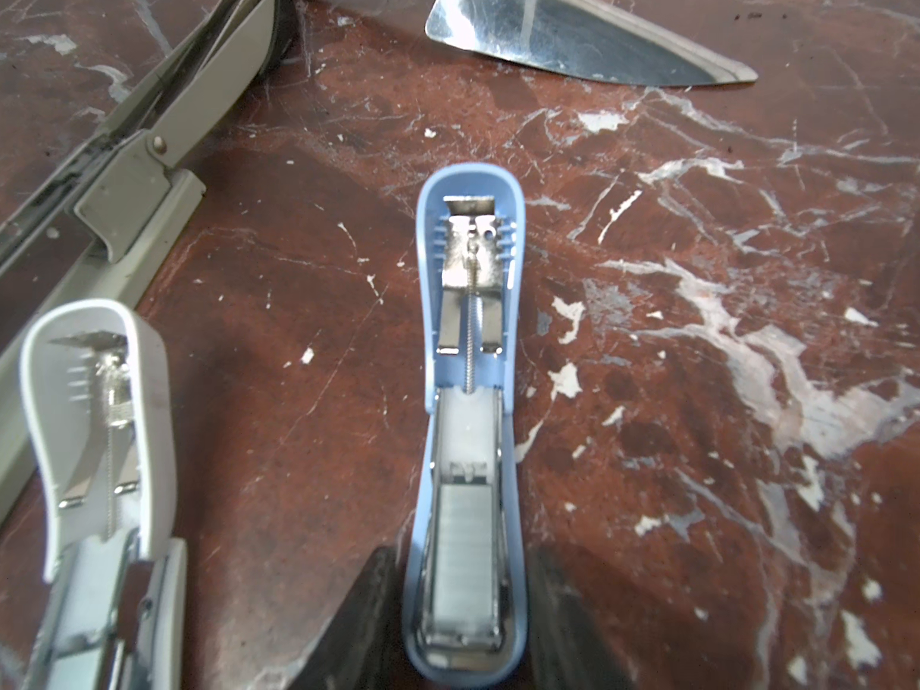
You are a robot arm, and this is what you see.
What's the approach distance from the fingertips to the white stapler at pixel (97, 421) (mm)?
22 mm

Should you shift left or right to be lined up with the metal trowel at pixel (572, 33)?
right

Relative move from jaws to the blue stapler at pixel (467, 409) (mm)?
4 mm to the right, 26 mm up, 22 mm forward

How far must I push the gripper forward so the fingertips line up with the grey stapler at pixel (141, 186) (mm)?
100 mm

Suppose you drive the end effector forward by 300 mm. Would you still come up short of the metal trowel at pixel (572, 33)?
no

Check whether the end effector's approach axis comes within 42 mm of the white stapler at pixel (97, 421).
no

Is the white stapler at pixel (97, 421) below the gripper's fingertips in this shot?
no

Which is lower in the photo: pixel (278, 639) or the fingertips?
pixel (278, 639)

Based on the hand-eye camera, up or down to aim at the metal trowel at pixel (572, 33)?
up

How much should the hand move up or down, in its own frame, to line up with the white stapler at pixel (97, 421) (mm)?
23 mm up

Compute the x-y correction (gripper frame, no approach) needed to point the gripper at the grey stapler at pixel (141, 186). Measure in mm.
117 mm to the left, 66 mm up

